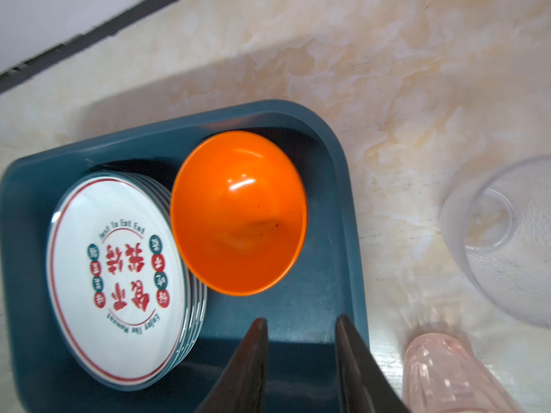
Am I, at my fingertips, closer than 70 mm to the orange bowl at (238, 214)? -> no
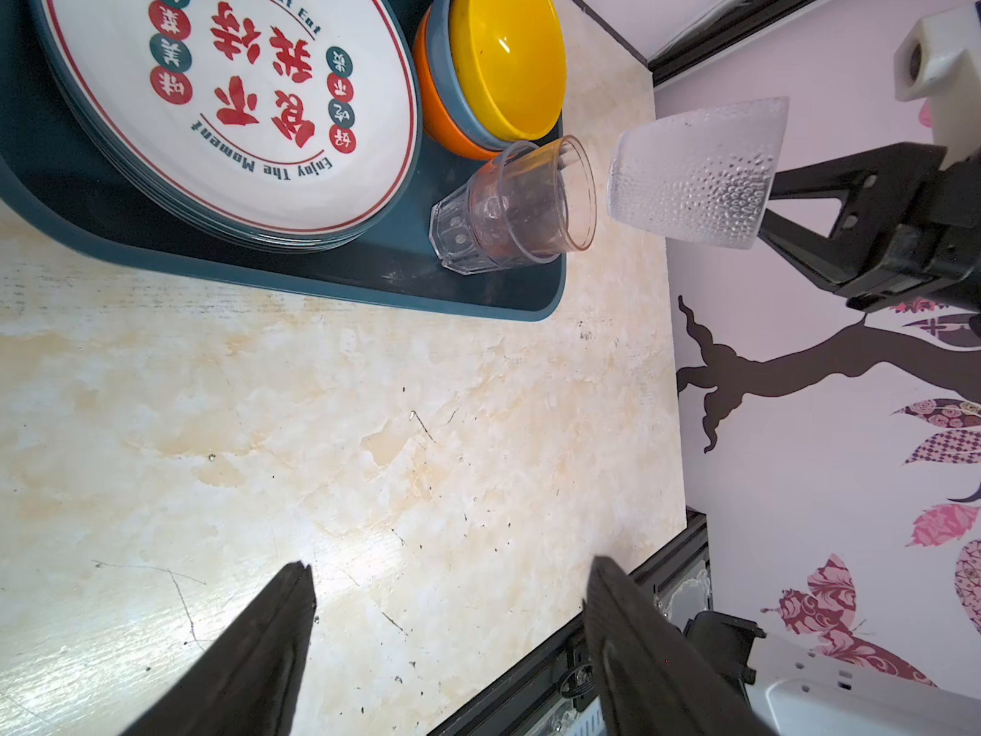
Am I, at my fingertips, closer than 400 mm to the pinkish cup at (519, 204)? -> yes
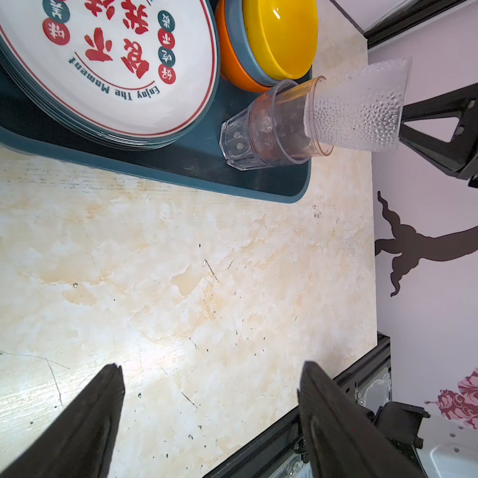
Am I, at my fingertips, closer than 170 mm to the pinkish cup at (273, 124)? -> no
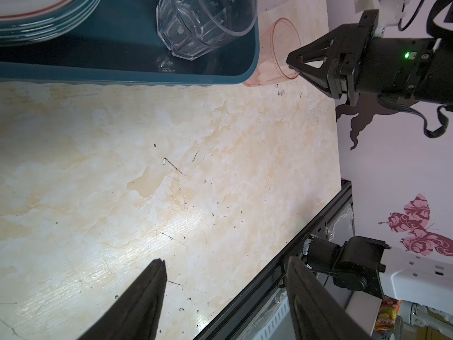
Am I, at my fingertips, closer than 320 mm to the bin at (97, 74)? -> yes
